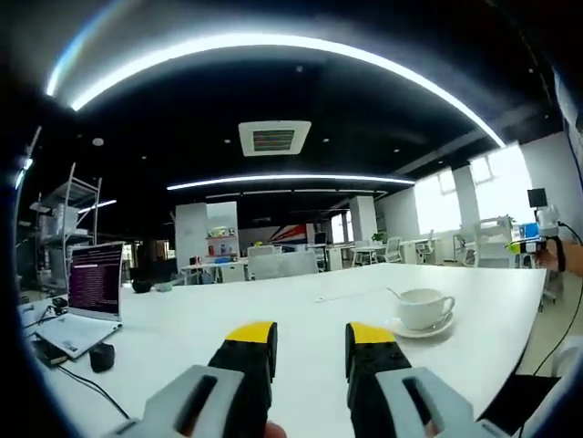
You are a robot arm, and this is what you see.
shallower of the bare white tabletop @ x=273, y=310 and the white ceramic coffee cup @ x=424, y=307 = the white ceramic coffee cup
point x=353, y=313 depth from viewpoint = 0.48 meters
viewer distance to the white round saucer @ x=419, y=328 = 0.29 meters
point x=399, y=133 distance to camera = 2.75 meters
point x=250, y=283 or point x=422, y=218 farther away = point x=422, y=218
